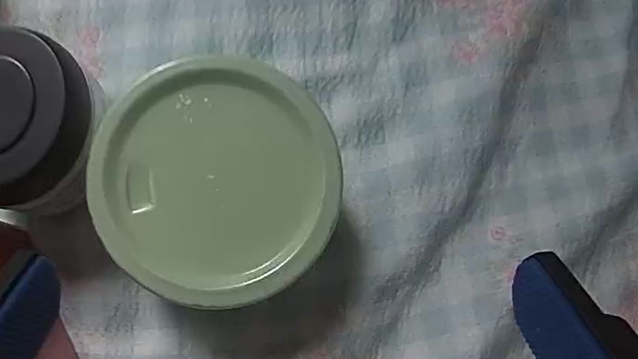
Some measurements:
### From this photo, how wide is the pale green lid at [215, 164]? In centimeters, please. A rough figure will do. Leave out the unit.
7

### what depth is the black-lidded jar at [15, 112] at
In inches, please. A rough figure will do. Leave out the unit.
5

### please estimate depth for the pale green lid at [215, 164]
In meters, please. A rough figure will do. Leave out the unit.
0.14

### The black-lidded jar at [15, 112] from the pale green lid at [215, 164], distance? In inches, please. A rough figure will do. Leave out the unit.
2

